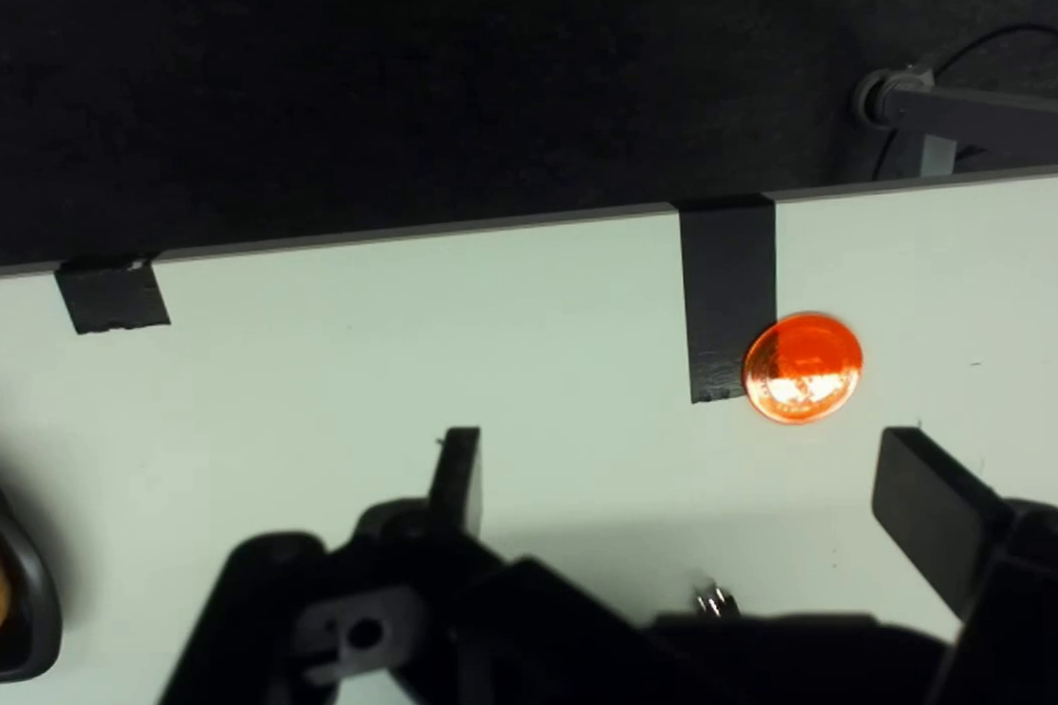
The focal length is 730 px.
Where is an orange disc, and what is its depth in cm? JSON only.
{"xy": [804, 362], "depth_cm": 41.7}
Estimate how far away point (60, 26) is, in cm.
104.0
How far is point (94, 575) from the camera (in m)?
0.448
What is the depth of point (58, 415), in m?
0.405
